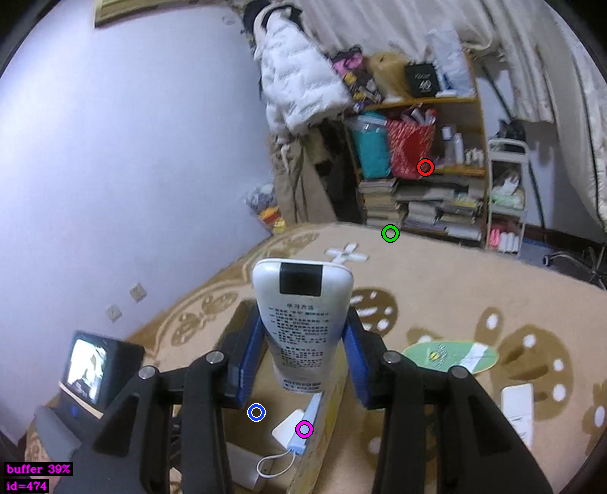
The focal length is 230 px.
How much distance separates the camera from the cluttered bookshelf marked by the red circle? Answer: Approximately 0.86 meters.
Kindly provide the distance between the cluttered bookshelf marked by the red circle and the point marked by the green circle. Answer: Approximately 0.54 meters.
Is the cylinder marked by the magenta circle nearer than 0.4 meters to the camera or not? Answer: Yes.
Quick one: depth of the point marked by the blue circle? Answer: Approximately 0.26 meters.
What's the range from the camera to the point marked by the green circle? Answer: Approximately 0.55 meters.
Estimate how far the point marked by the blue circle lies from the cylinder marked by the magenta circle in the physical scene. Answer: Approximately 0.10 meters.
